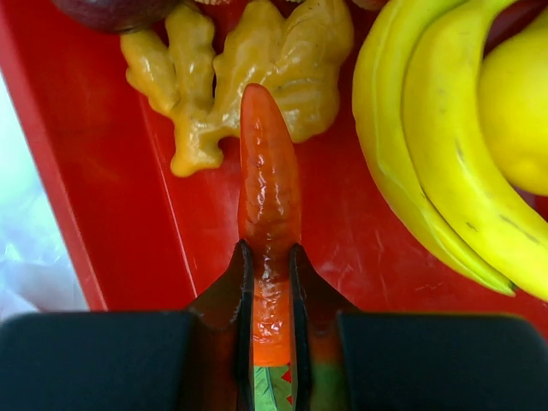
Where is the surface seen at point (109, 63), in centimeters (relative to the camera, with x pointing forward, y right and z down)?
(19.3, -9.8, -8.4)

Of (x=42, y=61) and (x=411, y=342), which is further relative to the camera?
(x=42, y=61)

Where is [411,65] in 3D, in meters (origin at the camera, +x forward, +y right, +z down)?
(0.129, 0.052, -0.056)

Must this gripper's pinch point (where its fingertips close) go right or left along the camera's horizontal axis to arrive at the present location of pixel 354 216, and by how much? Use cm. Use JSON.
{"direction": "right", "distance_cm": 5.0}

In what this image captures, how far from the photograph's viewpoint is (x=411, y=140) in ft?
0.430

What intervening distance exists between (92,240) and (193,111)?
8.8 cm

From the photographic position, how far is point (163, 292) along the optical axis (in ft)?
0.724

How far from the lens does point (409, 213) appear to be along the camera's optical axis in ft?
0.468

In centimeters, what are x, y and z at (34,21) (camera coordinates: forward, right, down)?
(15.4, -11.3, -8.7)

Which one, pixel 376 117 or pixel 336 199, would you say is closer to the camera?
pixel 376 117

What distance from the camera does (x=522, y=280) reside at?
13.4cm

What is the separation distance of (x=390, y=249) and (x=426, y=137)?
0.101 metres

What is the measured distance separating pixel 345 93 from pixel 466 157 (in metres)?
0.086

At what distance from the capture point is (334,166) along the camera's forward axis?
20.3 centimetres

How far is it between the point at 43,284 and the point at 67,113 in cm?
19.7

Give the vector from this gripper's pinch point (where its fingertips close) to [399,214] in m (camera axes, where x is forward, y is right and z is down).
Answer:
(0.000, 0.056, -0.017)

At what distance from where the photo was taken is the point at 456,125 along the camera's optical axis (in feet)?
0.390

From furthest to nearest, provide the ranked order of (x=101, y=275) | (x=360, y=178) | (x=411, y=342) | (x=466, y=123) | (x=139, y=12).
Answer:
(x=360, y=178)
(x=101, y=275)
(x=139, y=12)
(x=466, y=123)
(x=411, y=342)

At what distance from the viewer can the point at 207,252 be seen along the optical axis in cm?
24.0

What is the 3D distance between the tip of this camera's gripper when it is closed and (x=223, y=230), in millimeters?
90

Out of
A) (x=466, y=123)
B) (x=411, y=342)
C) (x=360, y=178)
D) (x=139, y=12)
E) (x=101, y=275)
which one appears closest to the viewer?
(x=411, y=342)

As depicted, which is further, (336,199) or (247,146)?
(336,199)

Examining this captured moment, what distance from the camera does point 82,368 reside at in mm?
30

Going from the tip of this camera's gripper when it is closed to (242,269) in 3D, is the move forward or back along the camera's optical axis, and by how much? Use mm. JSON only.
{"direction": "back", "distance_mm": 37}

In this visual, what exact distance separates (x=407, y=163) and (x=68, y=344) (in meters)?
0.129

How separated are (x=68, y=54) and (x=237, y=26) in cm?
8.7

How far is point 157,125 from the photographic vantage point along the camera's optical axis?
219 mm
